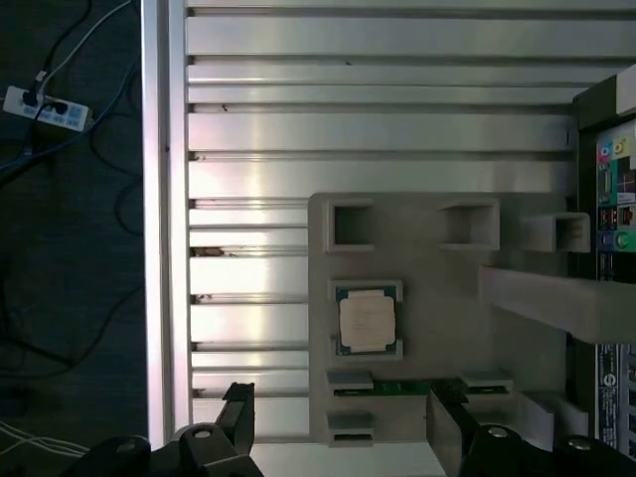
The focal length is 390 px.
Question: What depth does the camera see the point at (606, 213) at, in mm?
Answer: approximately 303 mm

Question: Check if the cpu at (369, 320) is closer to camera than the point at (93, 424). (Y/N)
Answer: Y

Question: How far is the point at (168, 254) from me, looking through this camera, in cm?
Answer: approximately 32.8 cm

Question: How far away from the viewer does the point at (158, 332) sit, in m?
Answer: approximately 0.324 m

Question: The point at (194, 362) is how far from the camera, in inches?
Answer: approximately 12.9 in

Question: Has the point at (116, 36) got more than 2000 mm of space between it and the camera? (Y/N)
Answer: N

